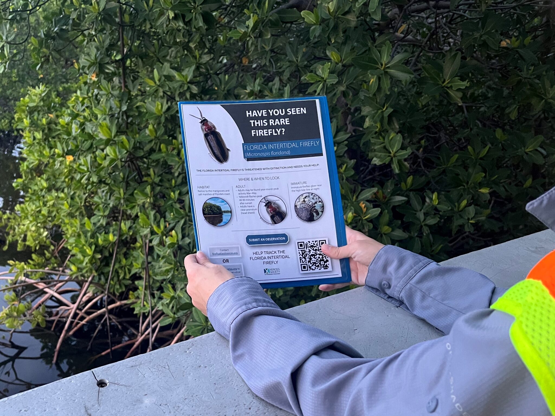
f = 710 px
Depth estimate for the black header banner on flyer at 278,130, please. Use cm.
112.9 cm
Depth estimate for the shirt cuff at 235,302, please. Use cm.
96.5 cm
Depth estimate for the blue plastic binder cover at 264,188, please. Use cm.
112.1 cm
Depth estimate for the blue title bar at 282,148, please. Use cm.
112.8 cm
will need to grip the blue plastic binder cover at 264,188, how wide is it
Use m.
0.245 m
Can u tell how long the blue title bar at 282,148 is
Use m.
0.125 m
